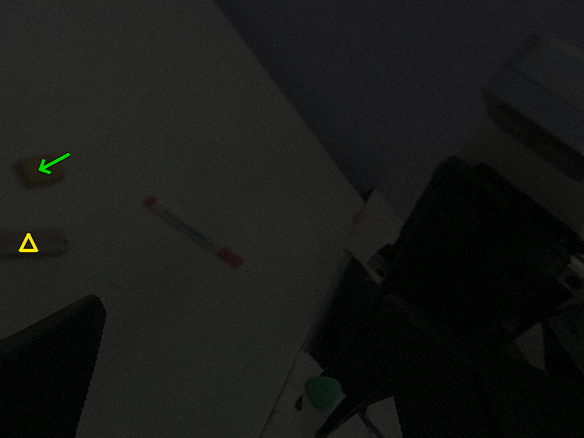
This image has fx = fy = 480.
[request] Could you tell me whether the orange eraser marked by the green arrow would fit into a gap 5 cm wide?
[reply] yes
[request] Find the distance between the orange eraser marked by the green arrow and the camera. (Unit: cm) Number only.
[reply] 38.6
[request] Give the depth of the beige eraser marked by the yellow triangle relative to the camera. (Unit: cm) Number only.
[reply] 35.8
